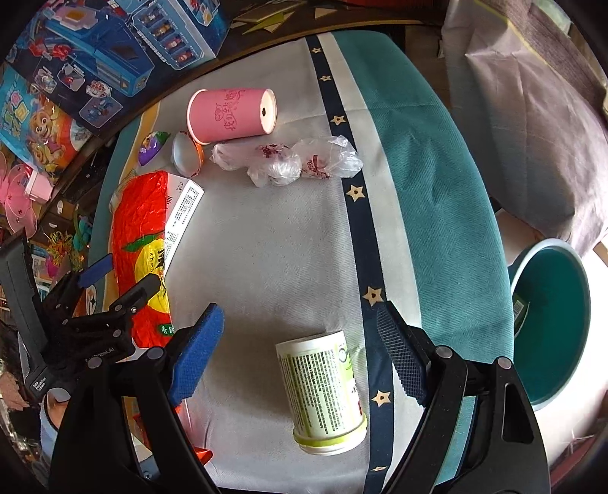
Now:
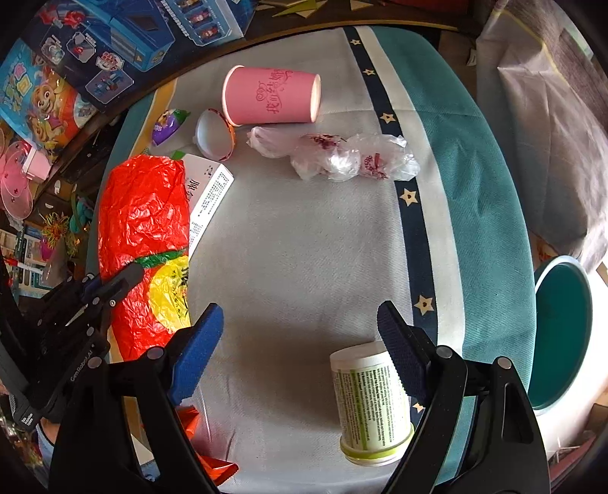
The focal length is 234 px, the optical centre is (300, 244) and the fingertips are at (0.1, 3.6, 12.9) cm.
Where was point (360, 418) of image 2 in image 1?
[300, 403]
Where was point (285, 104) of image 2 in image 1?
[239, 121]
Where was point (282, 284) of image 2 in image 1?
[242, 281]
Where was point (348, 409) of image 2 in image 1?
[290, 395]
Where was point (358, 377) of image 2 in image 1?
[293, 362]
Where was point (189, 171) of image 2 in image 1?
[169, 186]
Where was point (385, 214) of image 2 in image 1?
[332, 211]
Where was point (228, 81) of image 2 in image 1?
[191, 106]
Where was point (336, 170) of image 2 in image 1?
[279, 175]
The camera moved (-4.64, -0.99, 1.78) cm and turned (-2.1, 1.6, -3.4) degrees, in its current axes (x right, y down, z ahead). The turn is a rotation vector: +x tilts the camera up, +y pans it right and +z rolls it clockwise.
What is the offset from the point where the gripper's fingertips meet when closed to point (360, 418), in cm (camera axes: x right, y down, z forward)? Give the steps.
In image 1: (300, 403)
Lens distortion: too large to triangulate
Estimated depth ≈ 11.2 cm
Right of the camera ≈ 3.7 cm
Down from the camera ≈ 10.7 cm
Offset = (right, down, depth) − fingertips = (3.7, 10.7, 11.2) − (0.1, 3.6, 12.9) = (3.6, 7.1, -1.7) cm
Would the fingertips close on that exact spot? no
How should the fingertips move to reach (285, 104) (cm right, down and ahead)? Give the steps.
In image 1: (239, 121)
Lens distortion: too large to triangulate
Estimated depth ≈ 18.5 cm
Right of the camera ≈ -1.4 cm
Down from the camera ≈ -12.8 cm
Offset = (right, down, depth) − fingertips = (-1.4, -12.8, 18.5) − (0.1, 3.6, 12.9) = (-1.5, -16.4, 5.6) cm
Would the fingertips close on that exact spot? no
